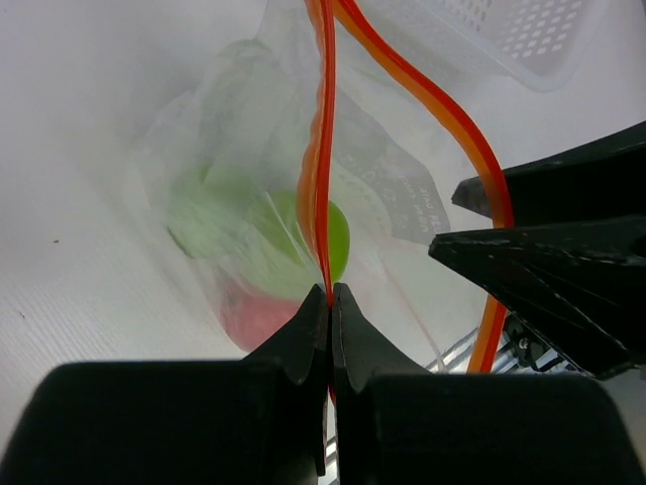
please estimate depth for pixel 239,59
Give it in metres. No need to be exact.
0.35 m
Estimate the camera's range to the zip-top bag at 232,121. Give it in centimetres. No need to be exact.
35 cm
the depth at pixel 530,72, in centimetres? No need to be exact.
32 cm
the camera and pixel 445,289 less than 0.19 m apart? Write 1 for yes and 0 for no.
0
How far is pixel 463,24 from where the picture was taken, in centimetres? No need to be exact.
29 cm
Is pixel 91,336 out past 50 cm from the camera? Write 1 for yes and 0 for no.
0
